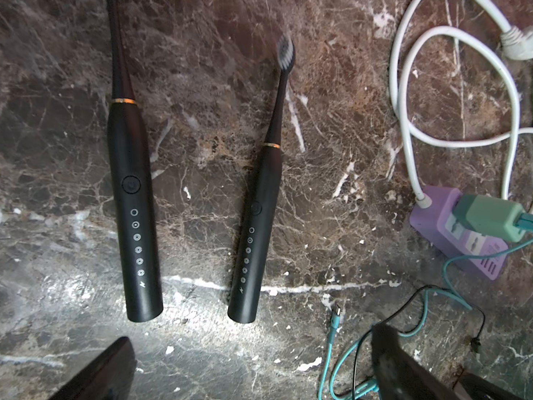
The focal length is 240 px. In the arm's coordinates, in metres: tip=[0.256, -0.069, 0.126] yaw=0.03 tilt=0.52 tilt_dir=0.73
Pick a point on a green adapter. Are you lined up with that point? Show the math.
Green adapter: at (488, 215)
Spot straight below the gripper: (195, 258)
Offset right in the image ≈ 0.271 m
Offset up in the image ≈ 0.025 m
Image right, in the arm's axes = (cos(yaw), sin(yaw)) = (cos(0.03), sin(0.03)) = (1.000, 0.030)
Image up, in the arm's axes = (-sin(yaw), cos(yaw)) = (-0.030, 1.000)
Move = offset right × image right + offset up × image up = 0.271 × (1.000, 0.030) + 0.025 × (-0.030, 1.000) = (0.270, 0.033) m
Goal = tip + move = (0.256, -0.069) + (0.270, 0.033) = (0.526, -0.036) m
Distance to move = √(0.270² + 0.033²) = 0.272 m
Lined up (within 0.02 m)? 0.272 ≥ 0.02, so no
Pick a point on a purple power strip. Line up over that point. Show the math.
Purple power strip: at (433, 221)
Spot straight below the gripper: (195, 258)
Offset right in the image ≈ 0.250 m
Offset up in the image ≈ 0.015 m
Image right, in the arm's axes = (cos(yaw), sin(yaw)) = (cos(0.03), sin(0.03)) = (1.000, 0.030)
Image up, in the arm's axes = (-sin(yaw), cos(yaw)) = (-0.030, 1.000)
Move = offset right × image right + offset up × image up = 0.250 × (1.000, 0.030) + 0.015 × (-0.030, 1.000) = (0.250, 0.022) m
Goal = tip + move = (0.256, -0.069) + (0.250, 0.022) = (0.506, -0.047) m
Distance to move = √(0.250² + 0.022²) = 0.251 m
Lined up before moving (within 0.02 m)? 0.251 ≥ 0.02, so no
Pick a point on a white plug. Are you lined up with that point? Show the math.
White plug: at (524, 44)
Spot straight below the gripper: (195, 258)
Offset right in the image ≈ 0.391 m
Offset up in the image ≈ 0.204 m
Image right, in the arm's axes = (cos(yaw), sin(yaw)) = (cos(0.03), sin(0.03)) = (1.000, 0.030)
Image up, in the arm's axes = (-sin(yaw), cos(yaw)) = (-0.030, 1.000)
Move = offset right × image right + offset up × image up = 0.391 × (1.000, 0.030) + 0.204 × (-0.030, 1.000) = (0.385, 0.216) m
Goal = tip + move = (0.256, -0.069) + (0.385, 0.216) = (0.641, 0.147) m
Distance to move = √(0.385² + 0.216²) = 0.441 m
Lined up (within 0.02 m)? 0.441 ≥ 0.02, so no
